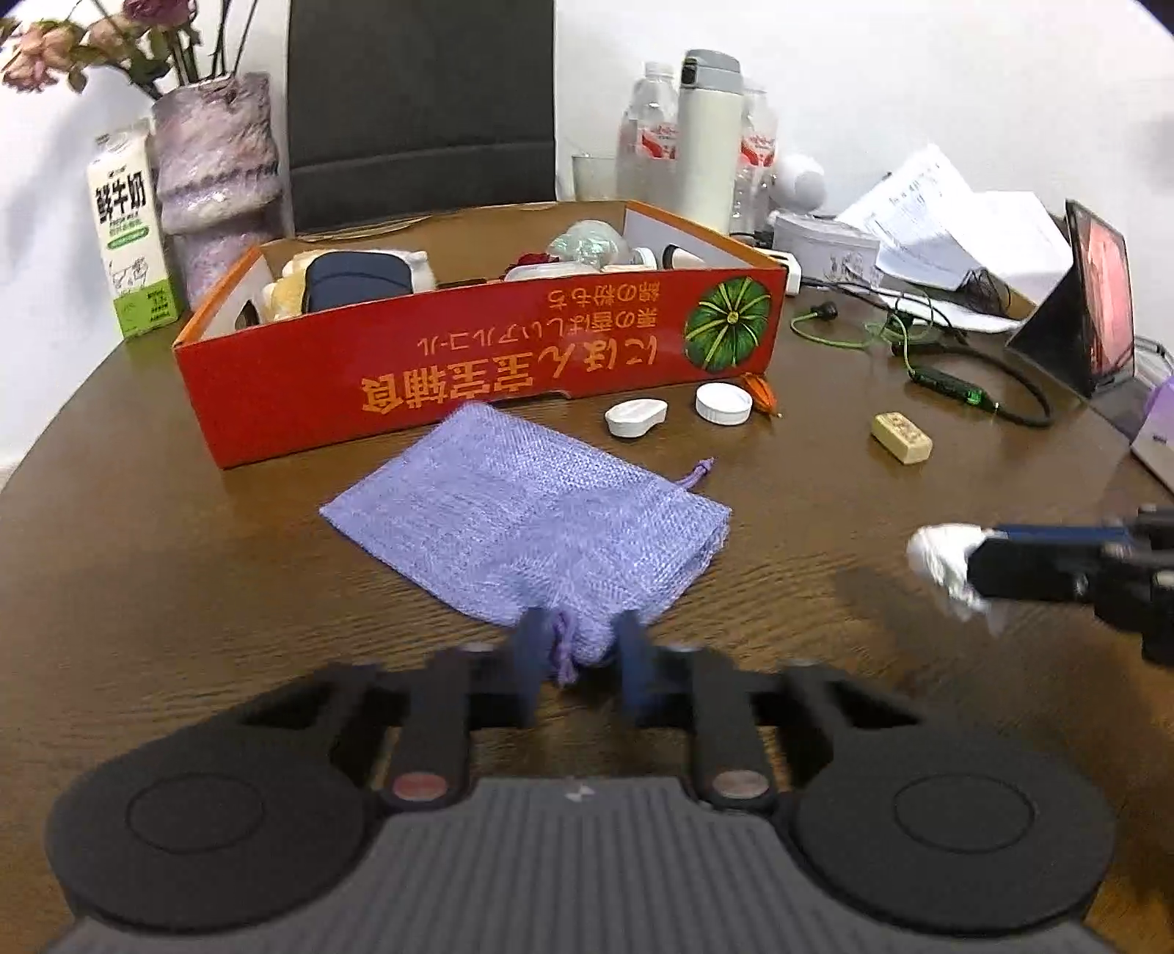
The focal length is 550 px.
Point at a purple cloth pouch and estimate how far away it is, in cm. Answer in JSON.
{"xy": [530, 522], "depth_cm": 20.5}
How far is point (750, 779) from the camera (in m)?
0.060
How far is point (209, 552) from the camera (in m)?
0.195
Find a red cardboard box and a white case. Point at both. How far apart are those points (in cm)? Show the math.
Red cardboard box: pixel (468, 373), depth ≈ 25.6 cm
White case: pixel (635, 419), depth ≈ 25.2 cm
Difference in the image plane ≈ 8.3 cm
Depth difference = 25.6 - 25.2 = 0.4 cm
Straight-line distance = √(difference in the image plane² + depth difference²) = √(8.3² + 0.4²) = 8.3 cm
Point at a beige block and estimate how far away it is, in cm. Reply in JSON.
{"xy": [901, 437], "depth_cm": 25.5}
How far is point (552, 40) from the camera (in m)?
0.374
